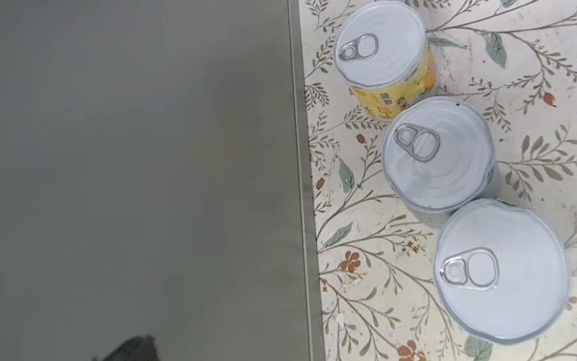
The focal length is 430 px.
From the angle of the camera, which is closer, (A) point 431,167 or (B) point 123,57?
(B) point 123,57

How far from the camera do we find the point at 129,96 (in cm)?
21.2

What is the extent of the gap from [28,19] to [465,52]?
0.992 feet

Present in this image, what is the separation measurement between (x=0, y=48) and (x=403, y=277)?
265 mm

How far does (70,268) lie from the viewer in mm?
172

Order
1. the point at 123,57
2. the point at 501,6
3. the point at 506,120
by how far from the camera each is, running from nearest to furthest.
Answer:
the point at 123,57 → the point at 506,120 → the point at 501,6

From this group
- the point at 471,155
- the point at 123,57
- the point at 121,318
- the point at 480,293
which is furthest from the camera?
the point at 471,155

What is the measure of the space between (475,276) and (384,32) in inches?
7.07

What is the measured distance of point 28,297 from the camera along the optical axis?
15.7 centimetres

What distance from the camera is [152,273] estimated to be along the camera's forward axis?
0.674 ft

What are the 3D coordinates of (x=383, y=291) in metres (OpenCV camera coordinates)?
(0.073, 0.076, 0.324)

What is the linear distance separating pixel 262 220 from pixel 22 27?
6.71 inches

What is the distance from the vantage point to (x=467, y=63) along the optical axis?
1.103 feet

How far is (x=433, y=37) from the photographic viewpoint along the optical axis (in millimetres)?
360

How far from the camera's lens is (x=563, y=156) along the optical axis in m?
0.28

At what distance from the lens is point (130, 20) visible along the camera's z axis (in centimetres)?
22.0

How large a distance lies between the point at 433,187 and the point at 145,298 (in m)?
0.17

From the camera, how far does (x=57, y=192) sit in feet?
0.56

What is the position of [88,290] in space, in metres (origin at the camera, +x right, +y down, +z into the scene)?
(-0.069, 0.035, 0.177)

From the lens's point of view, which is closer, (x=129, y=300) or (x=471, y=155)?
(x=129, y=300)

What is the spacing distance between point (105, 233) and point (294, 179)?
7.38 inches

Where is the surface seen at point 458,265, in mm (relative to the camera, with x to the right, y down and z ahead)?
(101, 46, 245)

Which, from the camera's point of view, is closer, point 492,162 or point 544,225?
point 544,225
